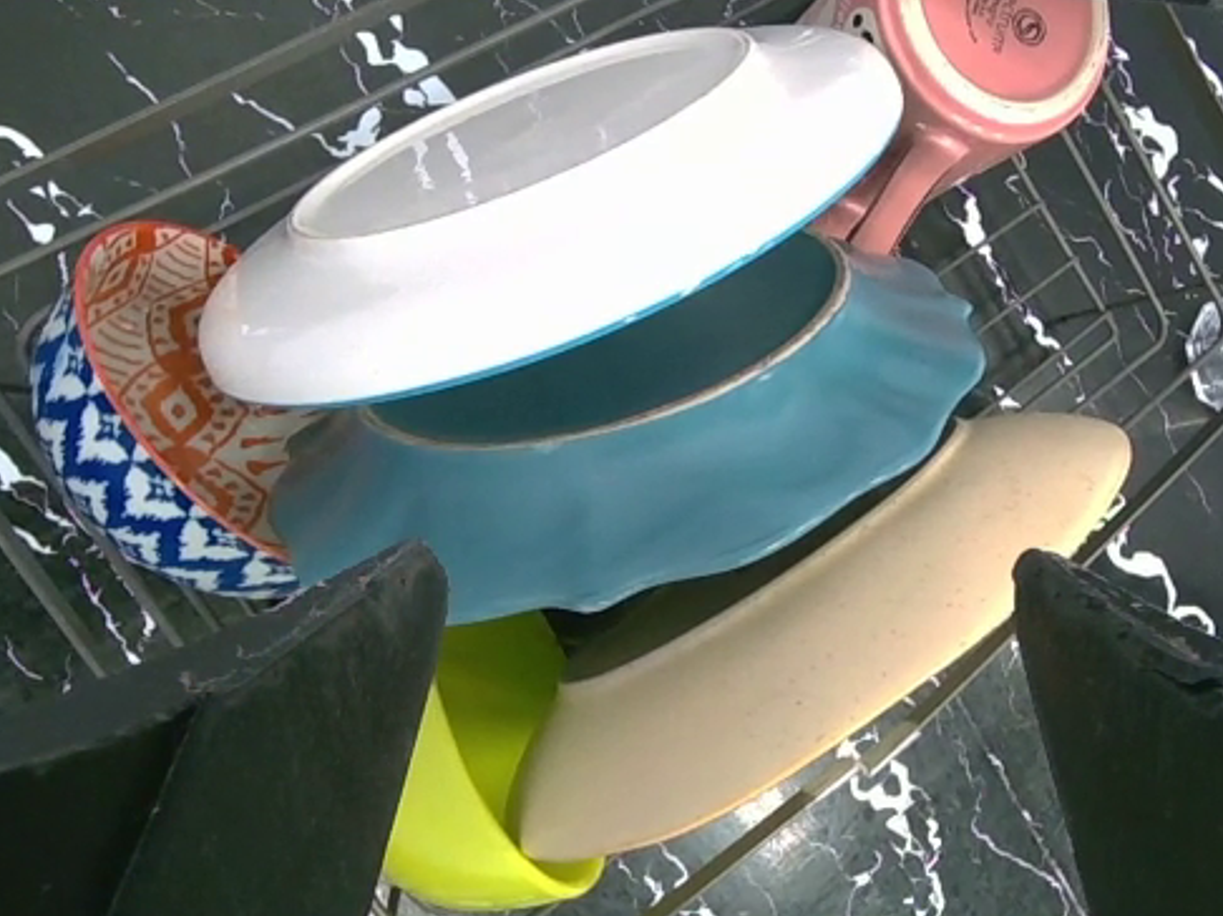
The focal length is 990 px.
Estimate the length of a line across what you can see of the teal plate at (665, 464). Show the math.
Real size ≈ 18.3 cm
Edge pixels: (302, 580), (969, 323)
Apparent size = √((969 − 302)² + (580 − 323)²) = 715 px
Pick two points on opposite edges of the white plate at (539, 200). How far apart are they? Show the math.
Real size ≈ 18.7 cm
Edge pixels: (202, 354), (891, 66)
Apparent size = √((891 − 202)² + (354 − 66)²) = 747 px
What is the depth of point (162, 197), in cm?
34.1
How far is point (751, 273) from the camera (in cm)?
26.4
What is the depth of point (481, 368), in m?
0.198
